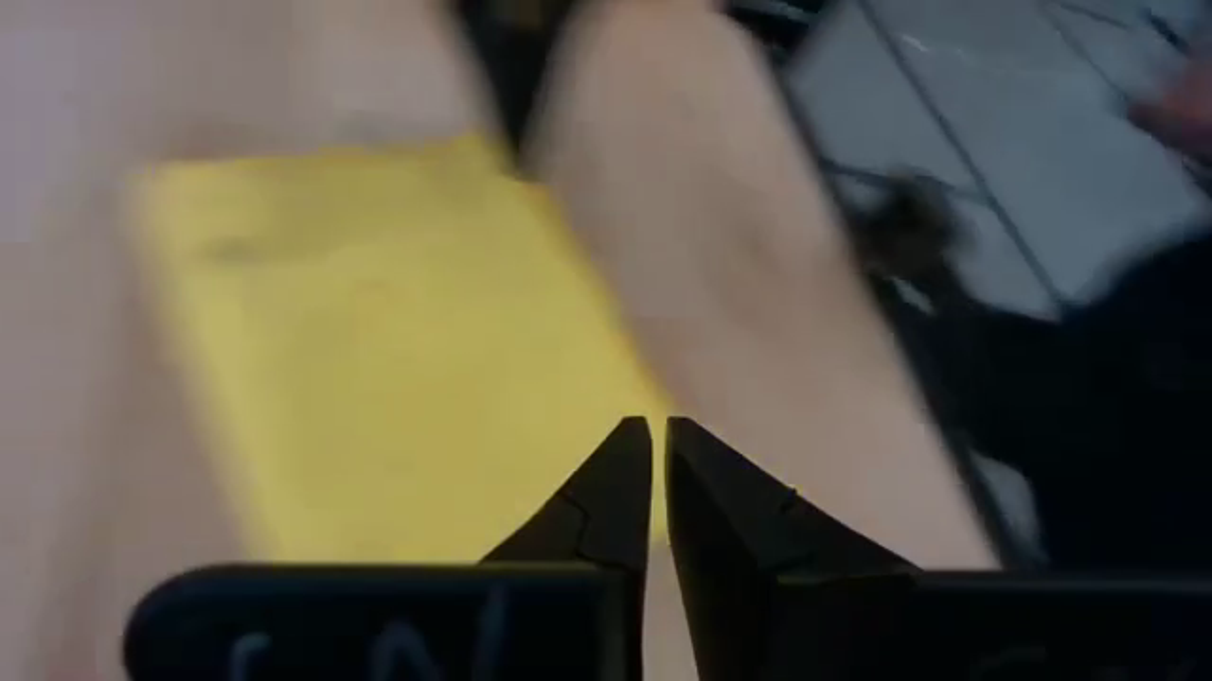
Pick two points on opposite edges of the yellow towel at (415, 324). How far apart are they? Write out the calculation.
True span ≈ 16.0 cm
Endpoints: (197, 410), (583, 260)
Apparent span = √((583 − 197)² + (410 − 260)²) = 414 px
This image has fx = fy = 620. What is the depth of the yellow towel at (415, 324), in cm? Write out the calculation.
Depth = focal length × true span ÷ apparent span = 620 × 16.0 ÷ 414 = 24.0 cm
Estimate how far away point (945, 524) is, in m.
0.275
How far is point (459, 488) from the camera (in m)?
0.210
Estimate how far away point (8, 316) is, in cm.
19.1
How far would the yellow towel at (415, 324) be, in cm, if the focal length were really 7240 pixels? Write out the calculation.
Depth = focal length × true span ÷ apparent span = 7240 × 16.0 ÷ 414 = 279.8 cm
